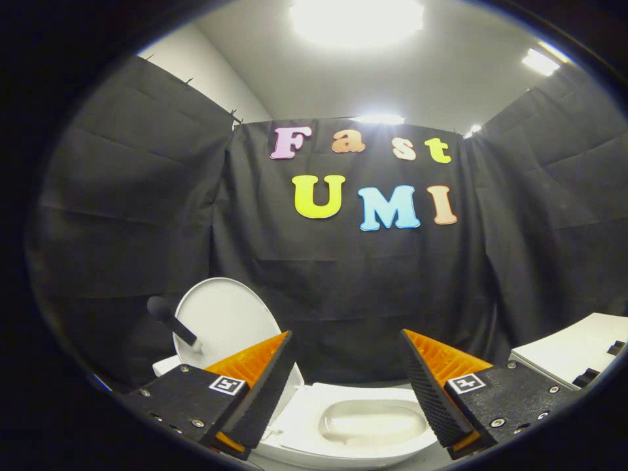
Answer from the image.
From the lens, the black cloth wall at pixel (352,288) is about 1099 mm away.
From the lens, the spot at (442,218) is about 1145 mm away.
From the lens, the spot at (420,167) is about 1258 mm away.
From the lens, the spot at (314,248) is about 1157 mm away.
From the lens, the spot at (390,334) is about 1022 mm away.
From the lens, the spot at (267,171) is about 1261 mm away.
